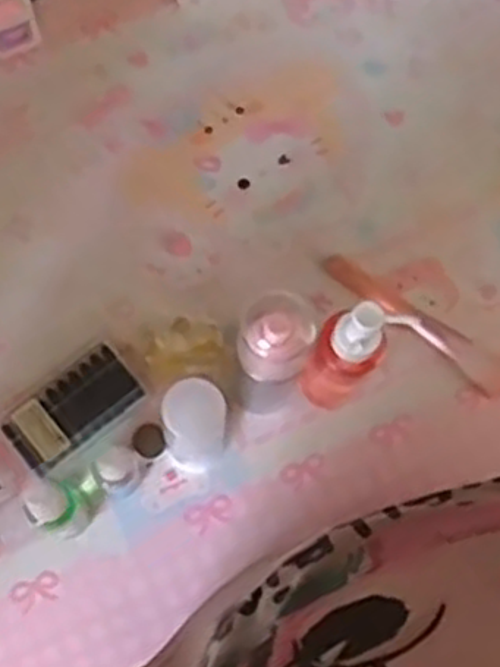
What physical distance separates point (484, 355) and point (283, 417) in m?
0.149

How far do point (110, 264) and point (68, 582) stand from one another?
22.4cm

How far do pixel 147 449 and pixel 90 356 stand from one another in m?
0.076

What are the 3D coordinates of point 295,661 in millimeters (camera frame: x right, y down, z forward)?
(12, 88, 264)

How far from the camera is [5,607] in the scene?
0.639 metres

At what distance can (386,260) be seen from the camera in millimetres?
717

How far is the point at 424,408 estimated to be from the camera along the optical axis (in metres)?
0.691

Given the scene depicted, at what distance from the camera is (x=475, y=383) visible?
693 millimetres

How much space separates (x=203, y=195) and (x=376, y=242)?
0.134 meters

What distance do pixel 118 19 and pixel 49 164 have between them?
0.463 ft

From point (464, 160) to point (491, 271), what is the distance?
0.303ft

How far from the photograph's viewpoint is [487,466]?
26.87 inches

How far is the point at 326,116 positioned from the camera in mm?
746

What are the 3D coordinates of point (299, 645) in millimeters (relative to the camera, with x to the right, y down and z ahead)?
(14, 86, 271)

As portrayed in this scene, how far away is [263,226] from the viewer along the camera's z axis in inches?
28.44

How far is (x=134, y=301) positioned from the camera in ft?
2.275

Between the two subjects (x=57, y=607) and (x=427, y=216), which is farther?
(x=427, y=216)

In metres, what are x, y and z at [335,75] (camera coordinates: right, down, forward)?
(0.067, -0.204, 0.764)

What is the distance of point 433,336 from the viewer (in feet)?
2.288

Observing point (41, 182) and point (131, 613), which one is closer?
point (131, 613)

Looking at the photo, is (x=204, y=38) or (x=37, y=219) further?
(x=204, y=38)
